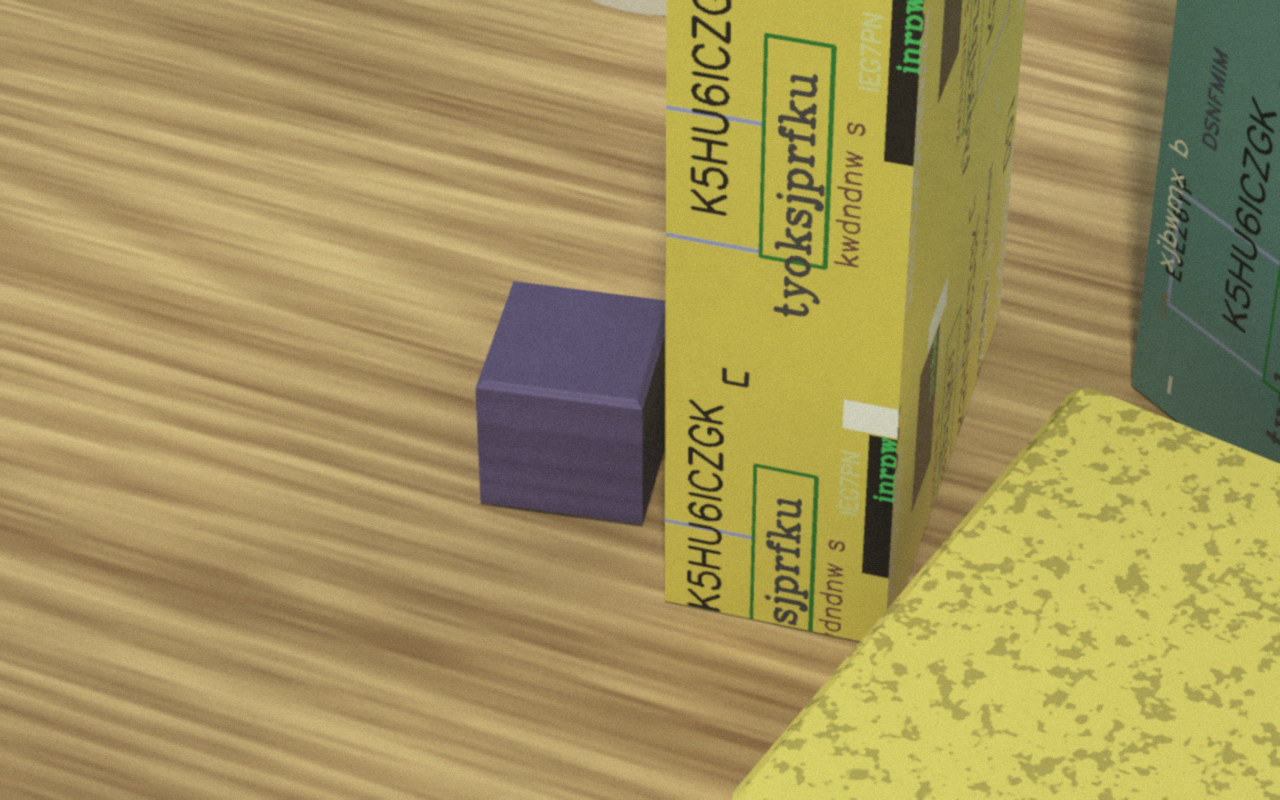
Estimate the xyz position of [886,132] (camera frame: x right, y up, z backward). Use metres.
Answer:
(0.035, 0.037, -0.503)

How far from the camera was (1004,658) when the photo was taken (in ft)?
1.697

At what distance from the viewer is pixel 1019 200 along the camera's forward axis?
2.149ft

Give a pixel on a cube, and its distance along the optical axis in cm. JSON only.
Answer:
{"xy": [573, 403], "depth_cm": 57.5}

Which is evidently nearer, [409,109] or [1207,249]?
[1207,249]

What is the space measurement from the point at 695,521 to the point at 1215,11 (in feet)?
0.371

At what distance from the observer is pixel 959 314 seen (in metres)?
0.580

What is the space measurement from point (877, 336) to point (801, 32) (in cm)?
5.4

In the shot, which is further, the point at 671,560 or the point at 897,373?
the point at 671,560

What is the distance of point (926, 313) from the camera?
544mm

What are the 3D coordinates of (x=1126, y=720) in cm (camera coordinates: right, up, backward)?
(6.9, -4.5, -50.8)

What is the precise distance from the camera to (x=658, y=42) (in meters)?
0.692

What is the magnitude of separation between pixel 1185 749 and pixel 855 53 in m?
0.108

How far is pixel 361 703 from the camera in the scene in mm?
561

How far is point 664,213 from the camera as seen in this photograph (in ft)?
2.141

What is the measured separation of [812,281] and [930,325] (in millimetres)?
33

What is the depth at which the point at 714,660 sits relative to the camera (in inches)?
22.35

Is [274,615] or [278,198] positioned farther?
[278,198]
